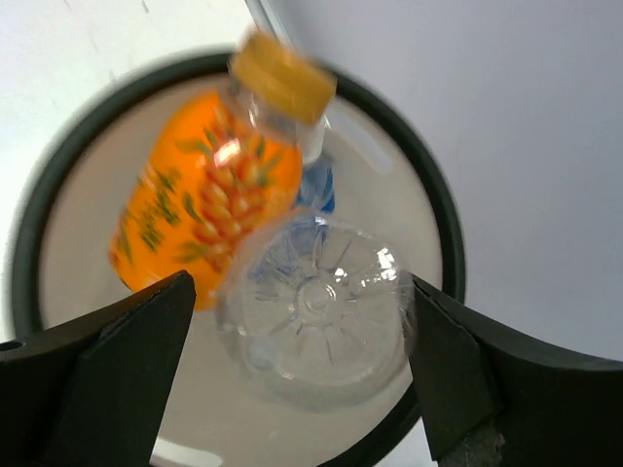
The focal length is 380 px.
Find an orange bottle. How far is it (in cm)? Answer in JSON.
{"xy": [221, 175], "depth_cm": 14.8}
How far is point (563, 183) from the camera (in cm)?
27.2
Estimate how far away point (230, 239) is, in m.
0.15
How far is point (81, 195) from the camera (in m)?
0.15
